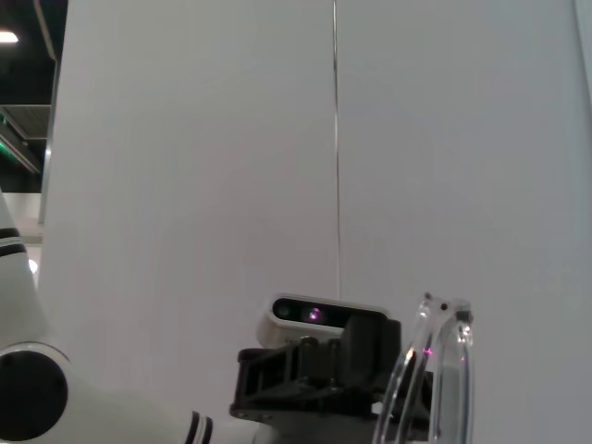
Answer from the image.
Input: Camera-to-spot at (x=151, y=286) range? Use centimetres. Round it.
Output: 75 centimetres
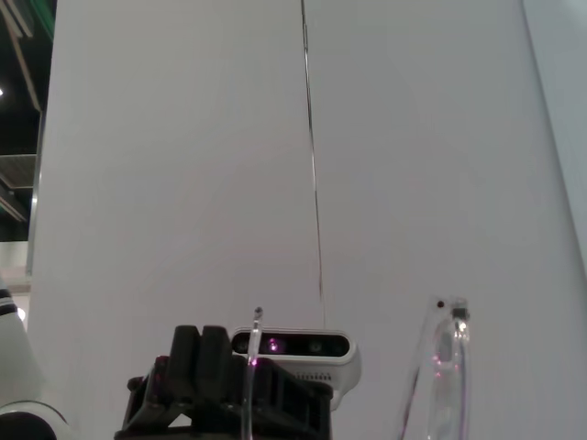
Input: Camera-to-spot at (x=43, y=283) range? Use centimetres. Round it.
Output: 77 centimetres
